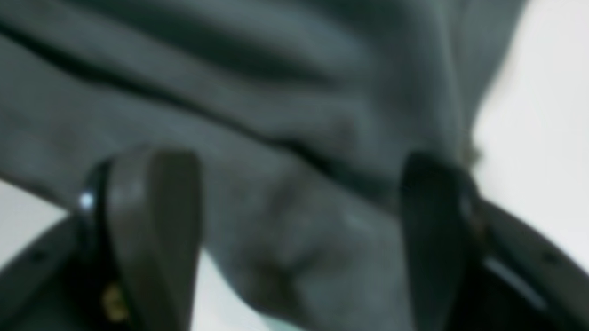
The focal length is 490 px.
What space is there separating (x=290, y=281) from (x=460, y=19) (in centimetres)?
11.0

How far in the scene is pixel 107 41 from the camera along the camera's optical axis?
173mm

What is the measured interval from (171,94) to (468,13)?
10.9 centimetres

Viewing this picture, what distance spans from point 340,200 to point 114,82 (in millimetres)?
89

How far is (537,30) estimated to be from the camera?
0.595 feet

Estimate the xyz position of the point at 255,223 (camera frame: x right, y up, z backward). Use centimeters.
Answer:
(-1.3, -2.0, -16.6)

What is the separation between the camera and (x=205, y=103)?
170 mm

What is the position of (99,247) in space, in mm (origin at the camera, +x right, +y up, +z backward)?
(-33, -14, -82)

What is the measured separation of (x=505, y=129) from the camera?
18.0 centimetres

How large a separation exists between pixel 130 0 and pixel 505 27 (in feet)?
0.431

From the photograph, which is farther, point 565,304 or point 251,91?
point 251,91

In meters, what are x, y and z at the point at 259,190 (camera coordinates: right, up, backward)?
(-0.012, -0.009, -0.167)

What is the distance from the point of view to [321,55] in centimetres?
16.6

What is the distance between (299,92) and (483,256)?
0.334ft

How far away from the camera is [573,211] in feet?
0.577

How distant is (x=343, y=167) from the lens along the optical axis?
16.6 cm

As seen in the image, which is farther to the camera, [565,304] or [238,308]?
[238,308]

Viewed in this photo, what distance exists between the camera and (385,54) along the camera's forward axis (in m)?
0.164

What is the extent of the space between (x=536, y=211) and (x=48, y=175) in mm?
177

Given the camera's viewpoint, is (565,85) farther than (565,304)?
Yes

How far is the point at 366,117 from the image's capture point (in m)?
0.165
